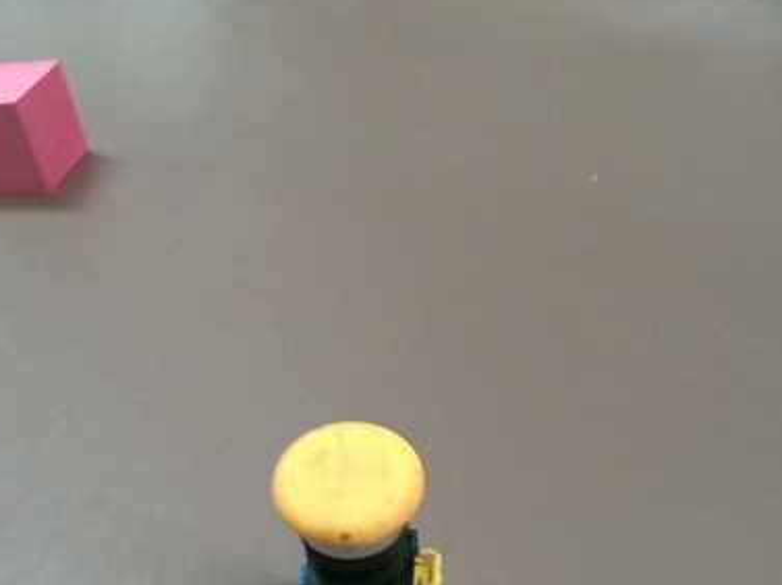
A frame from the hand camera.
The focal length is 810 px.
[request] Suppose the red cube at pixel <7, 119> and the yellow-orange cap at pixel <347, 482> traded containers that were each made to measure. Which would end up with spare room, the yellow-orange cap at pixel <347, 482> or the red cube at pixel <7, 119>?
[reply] The yellow-orange cap.
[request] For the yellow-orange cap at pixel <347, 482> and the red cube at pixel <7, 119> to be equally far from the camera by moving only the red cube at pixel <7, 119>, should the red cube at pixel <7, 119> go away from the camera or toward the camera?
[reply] Toward the camera.
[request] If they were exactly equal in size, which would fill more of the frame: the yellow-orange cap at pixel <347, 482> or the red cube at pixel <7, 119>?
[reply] The yellow-orange cap.
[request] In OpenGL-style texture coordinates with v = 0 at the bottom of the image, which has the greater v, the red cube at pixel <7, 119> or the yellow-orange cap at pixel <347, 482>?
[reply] The red cube.
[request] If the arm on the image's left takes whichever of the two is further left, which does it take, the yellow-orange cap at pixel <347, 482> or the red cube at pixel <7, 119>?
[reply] The red cube.
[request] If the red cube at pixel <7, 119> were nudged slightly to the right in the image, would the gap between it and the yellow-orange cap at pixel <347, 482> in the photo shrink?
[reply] Yes.
